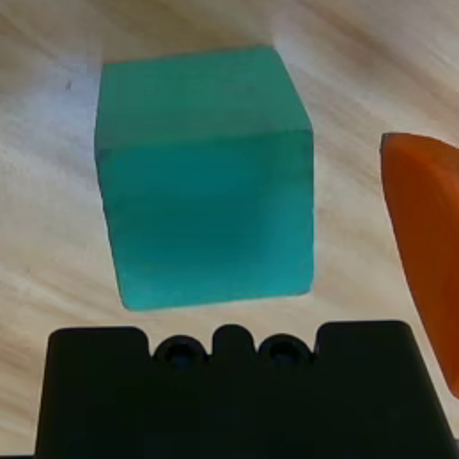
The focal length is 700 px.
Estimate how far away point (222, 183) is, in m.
0.130
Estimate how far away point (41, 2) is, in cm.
15.6
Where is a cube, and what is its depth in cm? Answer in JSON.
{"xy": [204, 174], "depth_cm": 13.0}
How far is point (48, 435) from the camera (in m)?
0.069
